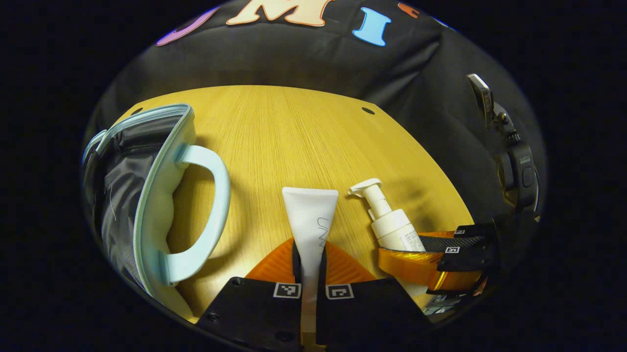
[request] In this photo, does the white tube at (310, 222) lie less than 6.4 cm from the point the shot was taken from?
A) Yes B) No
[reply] B) No
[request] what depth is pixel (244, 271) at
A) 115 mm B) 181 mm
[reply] A) 115 mm
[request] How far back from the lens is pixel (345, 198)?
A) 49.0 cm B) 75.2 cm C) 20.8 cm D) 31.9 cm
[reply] C) 20.8 cm
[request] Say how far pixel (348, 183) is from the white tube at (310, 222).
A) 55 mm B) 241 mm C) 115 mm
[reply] C) 115 mm
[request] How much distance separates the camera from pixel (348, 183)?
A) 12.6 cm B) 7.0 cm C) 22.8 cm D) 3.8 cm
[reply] C) 22.8 cm
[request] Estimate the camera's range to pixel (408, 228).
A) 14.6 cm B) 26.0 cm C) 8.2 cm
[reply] A) 14.6 cm
